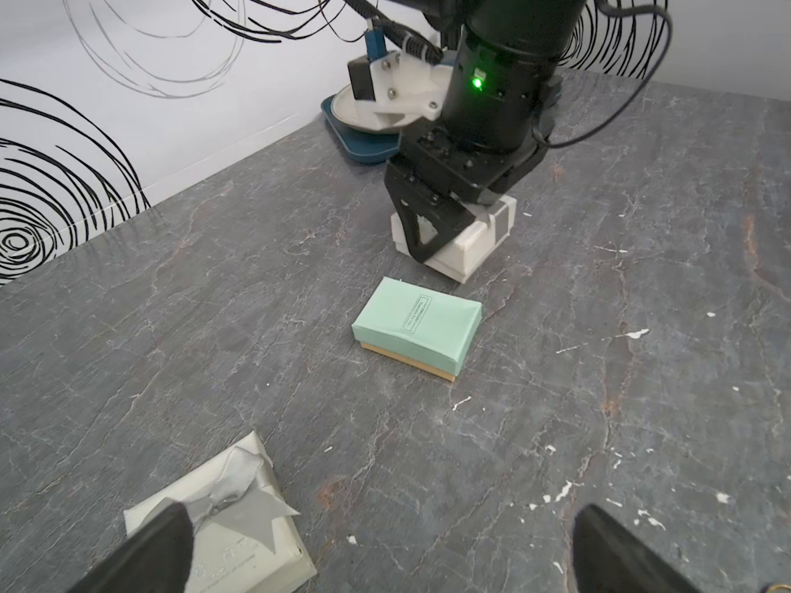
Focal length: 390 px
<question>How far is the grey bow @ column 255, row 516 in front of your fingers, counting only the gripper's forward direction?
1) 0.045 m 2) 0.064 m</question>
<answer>2</answer>
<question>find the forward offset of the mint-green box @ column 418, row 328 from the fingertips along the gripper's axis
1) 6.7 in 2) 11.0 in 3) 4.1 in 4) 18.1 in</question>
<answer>1</answer>
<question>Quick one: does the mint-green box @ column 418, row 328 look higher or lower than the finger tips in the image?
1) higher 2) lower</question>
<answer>1</answer>
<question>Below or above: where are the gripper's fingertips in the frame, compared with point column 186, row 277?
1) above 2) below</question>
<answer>2</answer>
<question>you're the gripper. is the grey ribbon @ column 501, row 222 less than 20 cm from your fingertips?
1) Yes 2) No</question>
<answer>2</answer>
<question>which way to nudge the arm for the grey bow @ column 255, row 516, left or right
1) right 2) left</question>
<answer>2</answer>
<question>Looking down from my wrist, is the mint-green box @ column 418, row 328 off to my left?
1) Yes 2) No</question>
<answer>2</answer>
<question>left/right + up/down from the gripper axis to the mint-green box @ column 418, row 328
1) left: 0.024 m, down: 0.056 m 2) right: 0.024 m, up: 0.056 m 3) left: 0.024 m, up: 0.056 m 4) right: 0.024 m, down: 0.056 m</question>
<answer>4</answer>
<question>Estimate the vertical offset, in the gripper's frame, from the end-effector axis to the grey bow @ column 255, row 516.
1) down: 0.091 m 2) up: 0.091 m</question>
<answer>1</answer>
